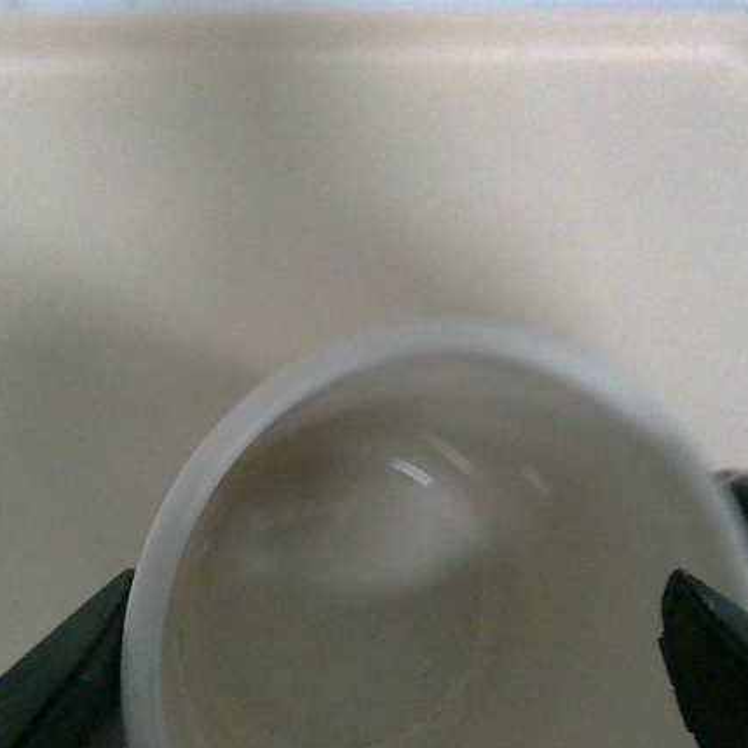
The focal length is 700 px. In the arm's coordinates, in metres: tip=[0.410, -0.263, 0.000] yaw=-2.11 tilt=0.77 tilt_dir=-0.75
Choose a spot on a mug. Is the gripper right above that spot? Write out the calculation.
Mug: pixel (408, 558)
Where the gripper would land: (307, 579)
Gap right in the image ≈ 0.024 m
Gap up in the image ≈ 0.005 m
Image right, in the arm's axes = (cos(yaw), sin(yaw)) = (cos(-2.11), sin(-2.11)) = (-0.513, -0.858)
Image up, in the arm's axes = (-sin(yaw), cos(yaw)) = (0.858, -0.513)
Move = gap right × image right + gap up × image up = 0.024 × (-0.513, -0.858) + 0.005 × (0.858, -0.513) = (-0.008, -0.023) m
Goal = tip + move = (0.410, -0.263) + (-0.008, -0.023) = (0.402, -0.286) m
Distance to move = √((-0.008)² + (-0.023)²) = 0.024 m
Lined up (within 0.02 m)? 0.024 ≥ 0.02, so no
